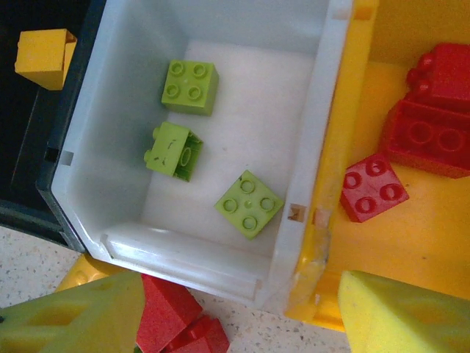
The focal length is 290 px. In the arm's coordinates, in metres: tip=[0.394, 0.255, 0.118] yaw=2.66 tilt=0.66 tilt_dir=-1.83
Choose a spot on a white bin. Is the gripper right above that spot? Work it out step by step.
White bin: at (141, 220)
Spot straight below the gripper: (259, 264)
Error right in the image ≈ -0.088 m
Error up in the image ≈ 0.026 m
Image right, in the arm's axes = (cos(yaw), sin(yaw)) = (cos(2.66), sin(2.66)) = (-0.886, 0.463)
Image up, in the arm's axes = (-sin(yaw), cos(yaw)) = (-0.463, -0.886)
Move = error right × image right + error up × image up = -0.088 × (-0.886, 0.463) + 0.026 × (-0.463, -0.886) = (0.066, -0.064) m
Goal = tip + move = (0.394, 0.255) + (0.066, -0.064) = (0.460, 0.191) m
Distance to move = √(0.066² + (-0.064)²) = 0.092 m
Lined up (within 0.02 m)? 0.092 ≥ 0.02, so no
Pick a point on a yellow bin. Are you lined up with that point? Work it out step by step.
Yellow bin: at (415, 244)
Spot straight below the gripper: (259, 264)
Error right in the image ≈ 0.092 m
Error up in the image ≈ 0.009 m
Image right, in the arm's axes = (cos(yaw), sin(yaw)) = (cos(2.66), sin(2.66)) = (-0.886, 0.463)
Image up, in the arm's axes = (-sin(yaw), cos(yaw)) = (-0.463, -0.886)
Move = error right × image right + error up × image up = 0.092 × (-0.886, 0.463) + 0.009 × (-0.463, -0.886) = (-0.086, 0.035) m
Goal = tip + move = (0.394, 0.255) + (-0.086, 0.035) = (0.308, 0.290) m
Distance to move = √((-0.086)² + 0.035²) = 0.093 m
Lined up (within 0.02 m)? 0.093 ≥ 0.02, so no
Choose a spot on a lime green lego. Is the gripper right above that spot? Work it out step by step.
Lime green lego: at (192, 84)
Spot straight below the gripper: (259, 264)
Error right in the image ≈ -0.045 m
Error up in the image ≈ 0.115 m
Image right, in the arm's axes = (cos(yaw), sin(yaw)) = (cos(2.66), sin(2.66)) = (-0.886, 0.463)
Image up, in the arm's axes = (-sin(yaw), cos(yaw)) = (-0.463, -0.886)
Move = error right × image right + error up × image up = -0.045 × (-0.886, 0.463) + 0.115 × (-0.463, -0.886) = (-0.013, -0.123) m
Goal = tip + move = (0.394, 0.255) + (-0.013, -0.123) = (0.381, 0.132) m
Distance to move = √((-0.013)² + (-0.123)²) = 0.124 m
Lined up (within 0.02 m)? 0.124 ≥ 0.02, so no
